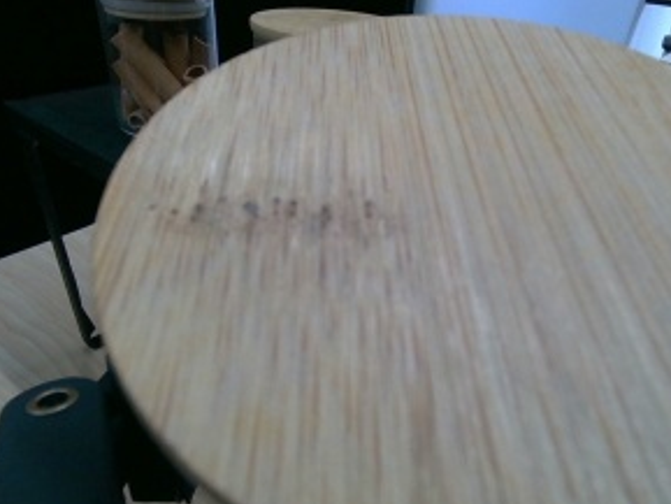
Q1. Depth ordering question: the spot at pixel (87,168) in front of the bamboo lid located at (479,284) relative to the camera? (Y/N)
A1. N

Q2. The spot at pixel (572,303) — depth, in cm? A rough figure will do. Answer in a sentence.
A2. Measured from the camera, the spot at pixel (572,303) is 6 cm away.

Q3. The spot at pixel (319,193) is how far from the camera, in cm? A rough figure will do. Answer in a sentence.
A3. The spot at pixel (319,193) has a depth from the camera of 7 cm.

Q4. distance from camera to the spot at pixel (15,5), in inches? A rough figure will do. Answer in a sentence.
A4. From where the picture was taken, the spot at pixel (15,5) is about 43 in away.

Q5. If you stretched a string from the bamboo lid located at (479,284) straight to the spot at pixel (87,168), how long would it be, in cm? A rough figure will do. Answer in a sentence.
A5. The spot at pixel (87,168) lies at a distance from the bamboo lid located at (479,284) of about 30 cm.

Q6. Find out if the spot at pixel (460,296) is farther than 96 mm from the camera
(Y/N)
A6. N

